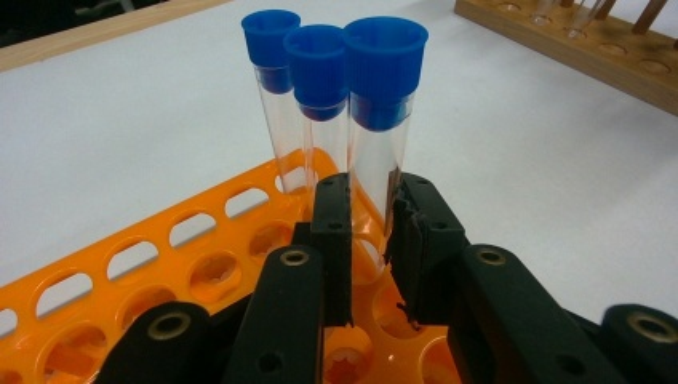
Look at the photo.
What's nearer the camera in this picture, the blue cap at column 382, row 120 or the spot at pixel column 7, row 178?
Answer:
The blue cap at column 382, row 120
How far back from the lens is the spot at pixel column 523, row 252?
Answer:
17.4 centimeters
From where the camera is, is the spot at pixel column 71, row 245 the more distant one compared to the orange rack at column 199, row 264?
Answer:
Yes
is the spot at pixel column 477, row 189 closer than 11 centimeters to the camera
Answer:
No
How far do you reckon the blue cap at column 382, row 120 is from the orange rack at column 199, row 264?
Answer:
8.9 centimeters
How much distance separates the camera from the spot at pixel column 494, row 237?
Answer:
18.0 centimeters
